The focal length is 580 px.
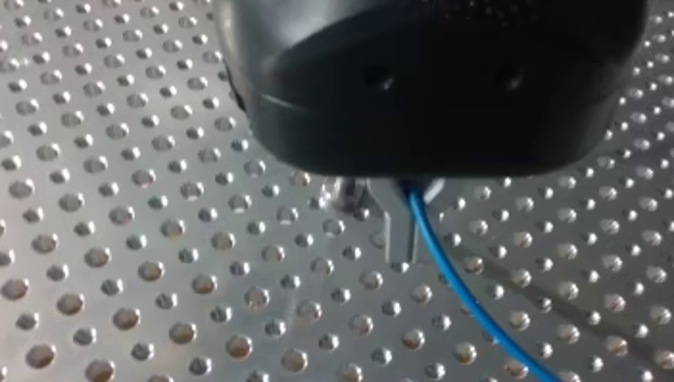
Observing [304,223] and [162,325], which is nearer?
[162,325]

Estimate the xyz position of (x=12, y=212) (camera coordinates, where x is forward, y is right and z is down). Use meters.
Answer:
(0.229, -0.123, 0.008)

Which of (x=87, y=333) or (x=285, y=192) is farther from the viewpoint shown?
(x=285, y=192)

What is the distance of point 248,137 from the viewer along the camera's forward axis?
0.266 m

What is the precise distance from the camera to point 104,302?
211 millimetres

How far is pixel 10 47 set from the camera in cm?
28.1

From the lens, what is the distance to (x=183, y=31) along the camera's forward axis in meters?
0.303

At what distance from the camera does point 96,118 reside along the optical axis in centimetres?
26.1

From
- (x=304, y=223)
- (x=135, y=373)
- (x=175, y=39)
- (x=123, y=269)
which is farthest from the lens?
(x=175, y=39)

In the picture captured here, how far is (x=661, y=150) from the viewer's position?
0.295 meters

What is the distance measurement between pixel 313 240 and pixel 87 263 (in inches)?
3.32

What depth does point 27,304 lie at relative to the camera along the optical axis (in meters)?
0.207

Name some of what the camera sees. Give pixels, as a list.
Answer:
- blue cable (492, 327)

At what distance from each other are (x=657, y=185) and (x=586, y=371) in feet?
0.375

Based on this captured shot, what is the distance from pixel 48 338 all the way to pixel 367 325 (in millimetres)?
110

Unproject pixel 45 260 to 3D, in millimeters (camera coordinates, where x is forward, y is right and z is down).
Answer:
(218, -106, 25)

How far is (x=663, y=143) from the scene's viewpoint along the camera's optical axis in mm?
298

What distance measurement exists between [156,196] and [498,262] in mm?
143
